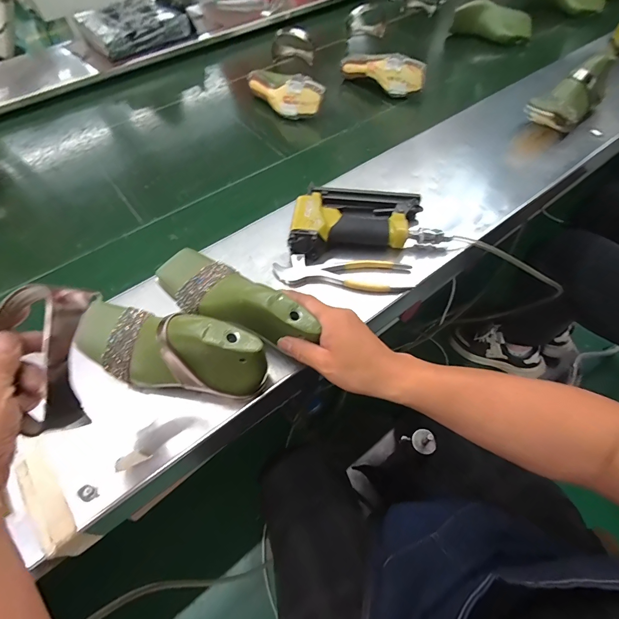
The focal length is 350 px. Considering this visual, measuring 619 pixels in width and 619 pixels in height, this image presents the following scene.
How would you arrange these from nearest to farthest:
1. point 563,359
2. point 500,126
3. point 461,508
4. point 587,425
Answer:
point 587,425, point 461,508, point 500,126, point 563,359

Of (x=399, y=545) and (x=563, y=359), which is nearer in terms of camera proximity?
(x=399, y=545)

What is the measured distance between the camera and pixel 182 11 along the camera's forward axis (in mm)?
957

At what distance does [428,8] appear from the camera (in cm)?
115.9

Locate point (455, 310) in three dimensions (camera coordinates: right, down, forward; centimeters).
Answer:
(40.4, 0.3, 97.4)

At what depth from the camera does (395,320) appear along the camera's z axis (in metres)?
1.025

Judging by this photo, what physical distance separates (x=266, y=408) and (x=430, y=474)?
337 mm

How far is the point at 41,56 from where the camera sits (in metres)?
1.156

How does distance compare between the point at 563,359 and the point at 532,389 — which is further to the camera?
the point at 563,359

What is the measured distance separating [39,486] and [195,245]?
40.0 cm

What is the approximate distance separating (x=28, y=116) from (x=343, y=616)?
1288 mm

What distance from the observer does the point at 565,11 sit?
3.890 feet

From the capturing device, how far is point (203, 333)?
1.125 feet

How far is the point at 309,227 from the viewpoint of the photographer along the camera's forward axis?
48.9 centimetres

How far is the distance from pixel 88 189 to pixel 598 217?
115.9 cm

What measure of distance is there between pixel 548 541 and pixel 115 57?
4.253 ft

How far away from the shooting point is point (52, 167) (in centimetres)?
72.8

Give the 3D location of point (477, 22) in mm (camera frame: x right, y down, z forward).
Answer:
(485, -829, 1014)

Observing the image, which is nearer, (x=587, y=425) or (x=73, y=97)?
(x=587, y=425)

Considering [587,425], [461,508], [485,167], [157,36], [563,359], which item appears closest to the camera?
[587,425]

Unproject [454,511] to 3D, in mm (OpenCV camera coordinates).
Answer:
(196, 273, 474)

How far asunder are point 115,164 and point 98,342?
18.98 inches

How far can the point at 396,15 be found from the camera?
3.997ft
